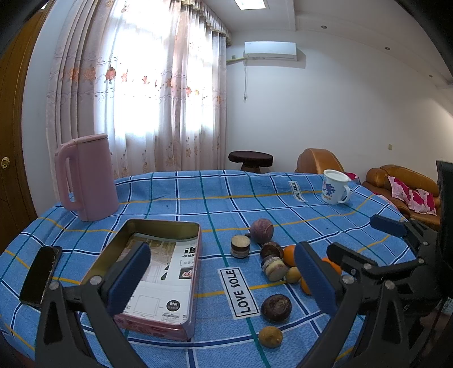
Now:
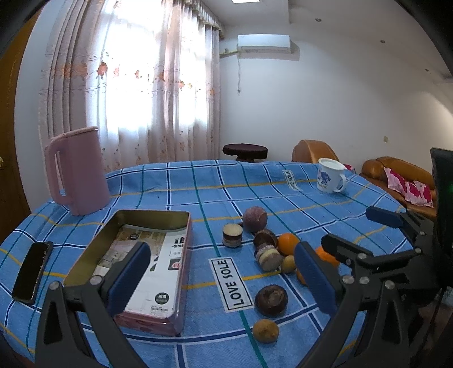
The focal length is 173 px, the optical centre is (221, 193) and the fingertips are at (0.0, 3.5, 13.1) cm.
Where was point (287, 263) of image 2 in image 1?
[291, 274]
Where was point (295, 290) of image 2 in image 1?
[298, 299]
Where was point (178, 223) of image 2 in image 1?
[187, 233]
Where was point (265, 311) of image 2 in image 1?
[270, 318]
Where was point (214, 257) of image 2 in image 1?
[222, 267]
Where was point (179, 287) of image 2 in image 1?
[191, 296]
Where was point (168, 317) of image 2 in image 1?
[181, 323]
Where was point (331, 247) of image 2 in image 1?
[336, 257]
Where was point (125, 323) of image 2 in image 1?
[138, 329]
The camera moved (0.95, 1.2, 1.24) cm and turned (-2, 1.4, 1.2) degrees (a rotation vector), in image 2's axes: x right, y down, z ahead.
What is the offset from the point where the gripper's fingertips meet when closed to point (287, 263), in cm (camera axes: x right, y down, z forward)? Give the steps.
Same point in image 1: (291, 274)
Lens distortion: too large to triangulate
Depth by eye ≈ 22.0 cm
Right of the camera ≈ 9.3 cm
Down from the camera ≈ 9.9 cm
From the fingertips = (right, down, depth) - fingertips = (9.3, 9.9, 22.0) - (0.0, 3.5, 13.1) = (9.3, 6.4, 8.9) cm
If I closed now, would that point be between the fingertips? no
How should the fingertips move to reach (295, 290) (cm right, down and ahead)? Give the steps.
Same point in image 1: (298, 299)
Lens distortion: too large to triangulate
Depth by eye ≈ 19.4 cm
Right of the camera ≈ 10.0 cm
Down from the camera ≈ 13.2 cm
From the fingertips = (right, down, depth) - fingertips = (10.0, 13.2, 19.4) - (0.0, 3.5, 13.1) = (10.0, 9.7, 6.3) cm
If I closed now, would that point be between the fingertips? no
